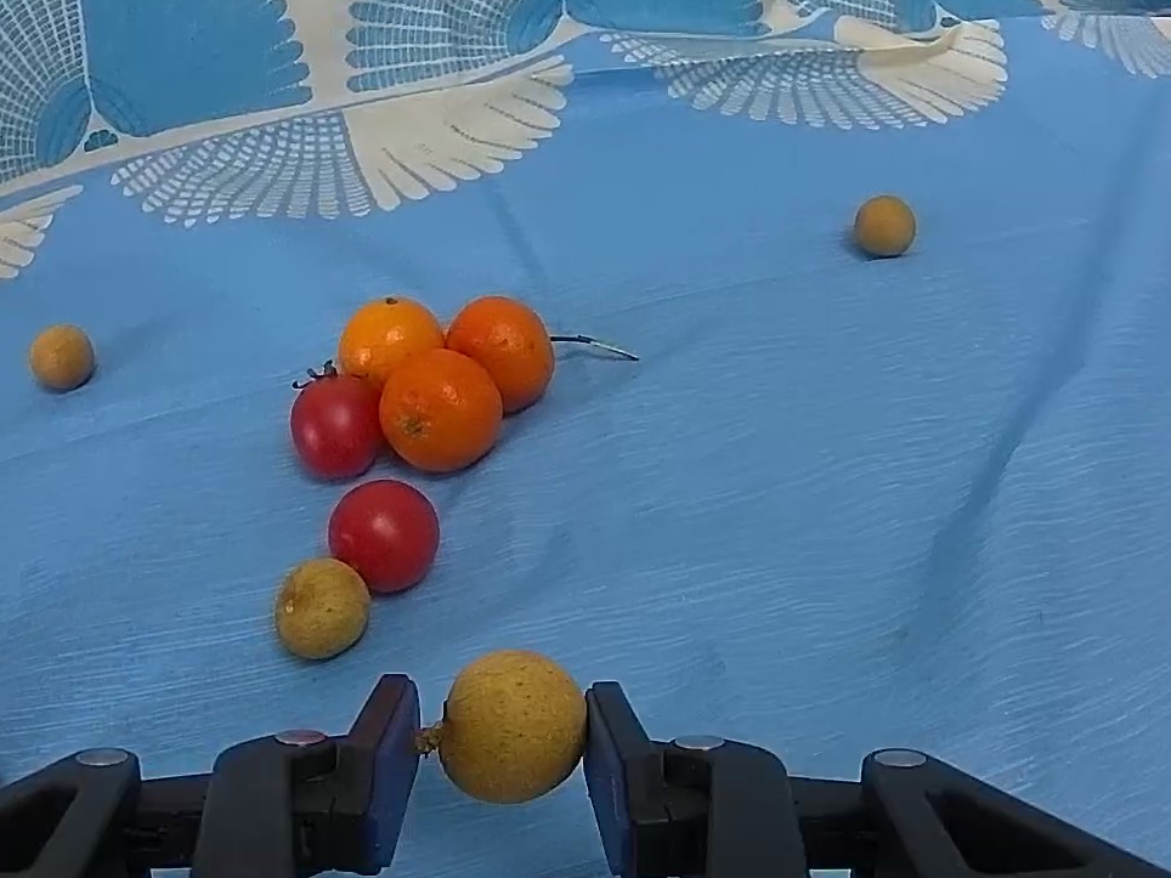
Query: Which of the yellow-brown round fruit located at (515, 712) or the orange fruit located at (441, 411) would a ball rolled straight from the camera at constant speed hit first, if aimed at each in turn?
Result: the yellow-brown round fruit
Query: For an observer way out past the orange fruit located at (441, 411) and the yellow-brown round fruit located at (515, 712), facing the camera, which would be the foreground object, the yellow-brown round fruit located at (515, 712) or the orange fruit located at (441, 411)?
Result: the orange fruit
